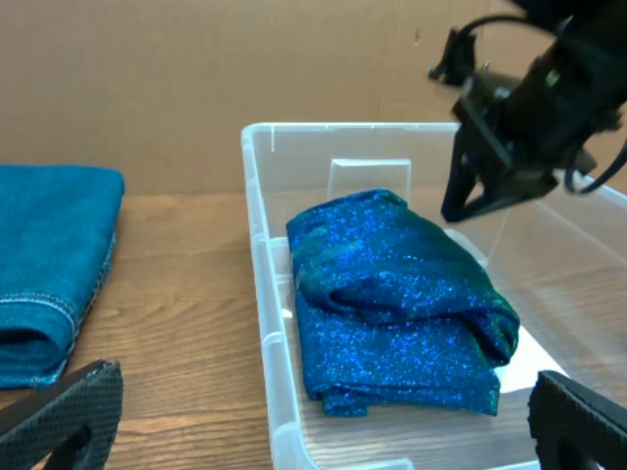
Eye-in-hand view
the container @ (602,269) distance along gripper axis: 21.8 cm
end effector tip to the denim @ (11,239) distance: 38.3 cm
claw tip to the towel @ (408,324) distance: 21.0 cm
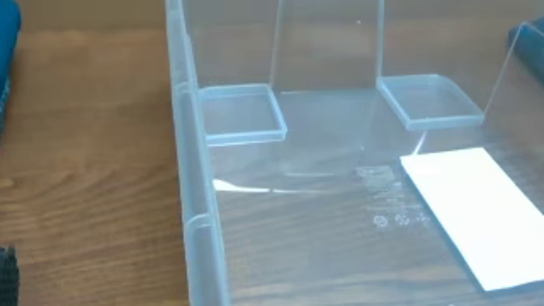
the container @ (371,50) distance along gripper axis: 37.9 cm
end effector tip to the white label @ (510,245) distance: 29.1 cm
